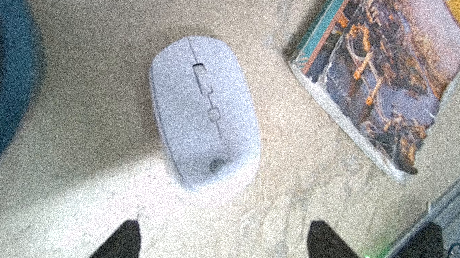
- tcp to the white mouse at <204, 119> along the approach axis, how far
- 0.045 metres.
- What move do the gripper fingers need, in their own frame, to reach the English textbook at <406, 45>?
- The fingertips need to go 0.168 metres right, 0.036 metres up and 0.150 metres forward.
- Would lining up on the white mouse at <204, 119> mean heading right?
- No.
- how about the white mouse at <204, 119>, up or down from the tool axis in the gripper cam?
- Direction: up.
